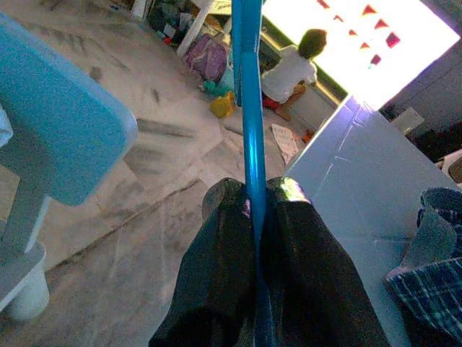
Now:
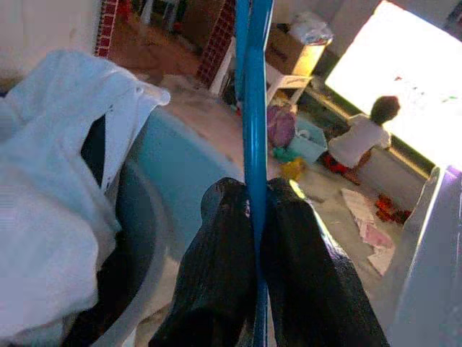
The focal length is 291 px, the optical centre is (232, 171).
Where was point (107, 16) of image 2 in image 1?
out of view
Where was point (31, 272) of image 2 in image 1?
out of view
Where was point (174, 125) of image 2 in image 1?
[34, 48]
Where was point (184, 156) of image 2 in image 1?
[53, 89]
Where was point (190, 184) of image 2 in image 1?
[66, 123]
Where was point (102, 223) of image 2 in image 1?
out of view
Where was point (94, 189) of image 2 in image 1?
out of view
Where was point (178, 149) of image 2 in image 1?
[44, 80]
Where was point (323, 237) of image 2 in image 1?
on the gripper
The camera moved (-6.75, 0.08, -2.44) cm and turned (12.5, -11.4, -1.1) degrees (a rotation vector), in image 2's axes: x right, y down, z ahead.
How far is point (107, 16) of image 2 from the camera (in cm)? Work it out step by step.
Same point in image 1: out of view, so can't triangulate
Depth ≈ 127.5 cm
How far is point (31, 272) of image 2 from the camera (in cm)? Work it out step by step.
Same point in image 1: out of view, so can't triangulate
Depth ≈ 20.4 cm
